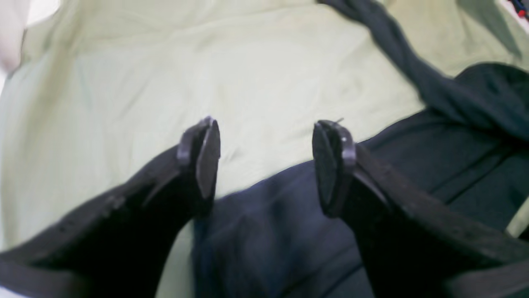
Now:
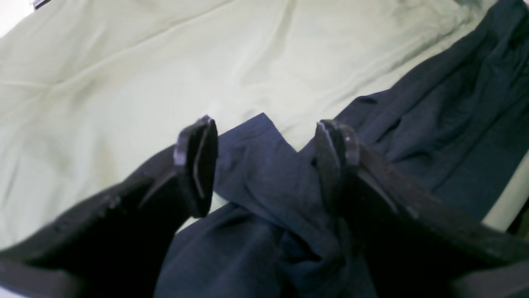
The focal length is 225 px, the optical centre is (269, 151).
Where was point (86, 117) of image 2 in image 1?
[205, 62]
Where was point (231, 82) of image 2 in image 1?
[329, 64]
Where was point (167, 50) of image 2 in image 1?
[275, 27]
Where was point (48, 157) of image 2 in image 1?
[171, 85]
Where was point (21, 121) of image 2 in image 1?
[147, 51]
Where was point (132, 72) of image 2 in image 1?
[245, 37]
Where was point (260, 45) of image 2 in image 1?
[354, 42]
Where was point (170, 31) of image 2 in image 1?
[278, 12]
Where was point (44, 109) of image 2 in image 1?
[168, 47]
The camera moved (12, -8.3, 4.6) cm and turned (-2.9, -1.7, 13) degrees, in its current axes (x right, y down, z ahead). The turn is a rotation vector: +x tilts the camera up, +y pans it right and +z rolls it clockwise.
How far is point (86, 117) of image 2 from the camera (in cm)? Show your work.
In image 1: (205, 62)
Lens distortion: small
Corrected for the turn = (205, 62) rotated by (2.9, 1.7, -13) degrees = (191, 66)
Parallax in x = 191 − 86 = 105 px
Pixels from centre = 191 − 269 = -78 px
Depth = (focal length × move right − pixels from centre × move ahead) ÷ parallax = (225 × 12 − (-78) × 4.6) ÷ 105 = (2700 − (-358.8)) ÷ 105 = 3058.8 ÷ 105 = 29.1 cm
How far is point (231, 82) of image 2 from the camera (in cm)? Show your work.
In image 1: (329, 64)
Lens distortion: small
Corrected for the turn = (329, 64) rotated by (2.9, 1.7, -13) degrees = (314, 38)
Parallax in x = 314 − 231 = 83 px
Pixels from centre = 314 − 269 = 45 px
Depth = (focal length × move right − pixels from centre × move ahead) ÷ parallax = (225 × 12 − 45 × 4.6) ÷ 83 = (2700 − 207) ÷ 83 = 2493 ÷ 83 = 30.0 cm
